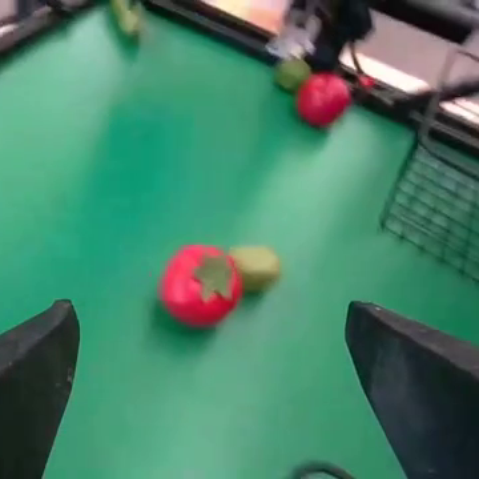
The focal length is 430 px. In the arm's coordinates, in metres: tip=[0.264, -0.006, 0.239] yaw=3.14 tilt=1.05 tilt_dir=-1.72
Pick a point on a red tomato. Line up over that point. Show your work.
Red tomato: at (201, 288)
Spot straight below the gripper: below the picture
Offset right in the picture ≈ 0.056 m
Offset up in the picture ≈ 0.131 m
Picture right, in the arm's axes = (cos(yaw), sin(yaw)) = (cos(3.14), sin(3.14)) = (-1.000, 0.002)
Picture up, in the arm's axes = (-sin(yaw), cos(yaw)) = (-0.002, -1.000)
Move = offset right · picture right + offset up · picture up = 0.056 · (-1.000, 0.002) + 0.131 · (-0.002, -1.000) = (-0.056, -0.131) m
Goal = tip + move = (0.264, -0.006) + (-0.056, -0.131) = (0.208, -0.137) m
Distance to move = √((-0.056)² + (-0.131)²) = 0.142 m
Lined up before moving (within 0.02 m)? 0.142 ≥ 0.02, so no
